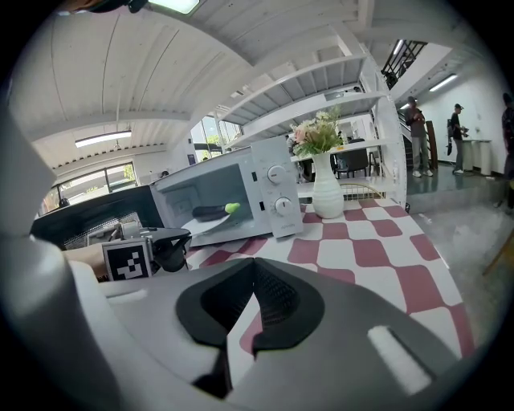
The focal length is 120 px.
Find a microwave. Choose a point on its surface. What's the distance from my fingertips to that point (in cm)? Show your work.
Where the fingertips would meet: at (249, 258), depth ≈ 10.7 cm
Microwave: at (255, 177), depth ≈ 29.7 cm
Ahead = object depth − fingertip depth = 29.7 − 10.7 = 19.0 cm
Right of the fingertips ≈ 0.5 cm
Down from the fingertips ≈ -11.2 cm
Straight-line distance = √(ahead² + right² + down²) = √(19.0² + 0.5² + (-11.2)²) = 22.1 cm
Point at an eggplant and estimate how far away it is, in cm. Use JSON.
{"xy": [207, 213], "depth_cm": 31.1}
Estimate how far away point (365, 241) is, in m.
0.203
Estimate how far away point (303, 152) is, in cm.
33.0
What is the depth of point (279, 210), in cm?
27.0
